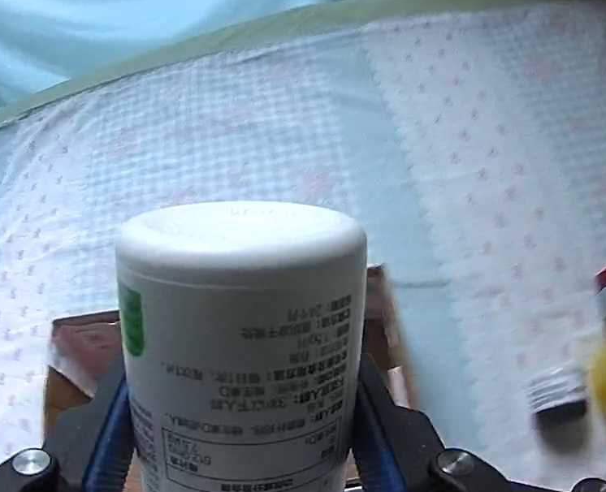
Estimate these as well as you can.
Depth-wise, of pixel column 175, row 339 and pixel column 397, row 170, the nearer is pixel column 175, row 339.
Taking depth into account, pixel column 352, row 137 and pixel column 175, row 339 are 54.5cm apart.
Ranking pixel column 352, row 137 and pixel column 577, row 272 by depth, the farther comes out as pixel column 352, row 137.
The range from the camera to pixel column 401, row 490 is 7.5cm.
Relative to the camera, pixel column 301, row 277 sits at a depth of 7.7cm.
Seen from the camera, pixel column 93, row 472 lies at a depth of 7.3cm.
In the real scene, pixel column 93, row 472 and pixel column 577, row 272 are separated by 50.0cm, point to point.
